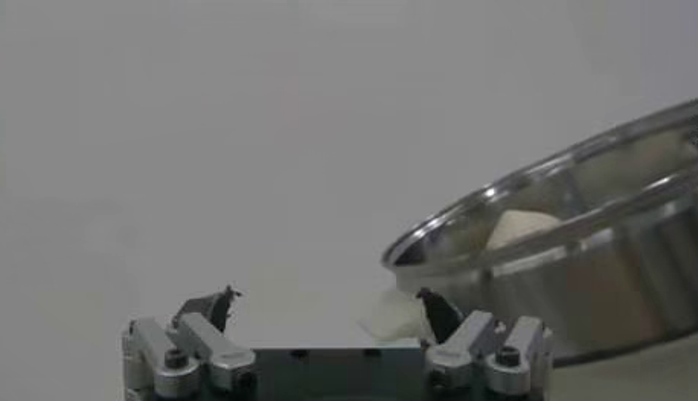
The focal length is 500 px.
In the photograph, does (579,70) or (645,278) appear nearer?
(645,278)

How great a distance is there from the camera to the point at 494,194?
1.532 feet

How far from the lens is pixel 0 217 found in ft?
1.853

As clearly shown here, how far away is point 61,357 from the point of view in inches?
22.78

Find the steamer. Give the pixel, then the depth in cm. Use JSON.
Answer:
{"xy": [634, 237], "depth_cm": 27.1}

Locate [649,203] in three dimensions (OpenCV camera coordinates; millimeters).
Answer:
(151, 1, 268)

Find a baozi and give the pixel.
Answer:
(521, 224)

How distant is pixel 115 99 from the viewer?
602mm

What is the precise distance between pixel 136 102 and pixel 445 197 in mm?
433

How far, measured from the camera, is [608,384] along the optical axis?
0.285m

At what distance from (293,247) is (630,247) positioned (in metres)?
0.443

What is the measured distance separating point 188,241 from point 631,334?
491 millimetres

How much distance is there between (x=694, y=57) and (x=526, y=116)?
308 millimetres

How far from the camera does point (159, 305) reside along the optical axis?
0.611 meters

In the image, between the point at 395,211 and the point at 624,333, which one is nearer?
the point at 624,333

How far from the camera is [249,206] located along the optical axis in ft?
2.103

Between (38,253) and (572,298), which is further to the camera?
(38,253)

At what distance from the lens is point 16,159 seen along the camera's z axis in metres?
0.570

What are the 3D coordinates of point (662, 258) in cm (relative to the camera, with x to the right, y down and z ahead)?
(15.8, 2.9, 26.9)
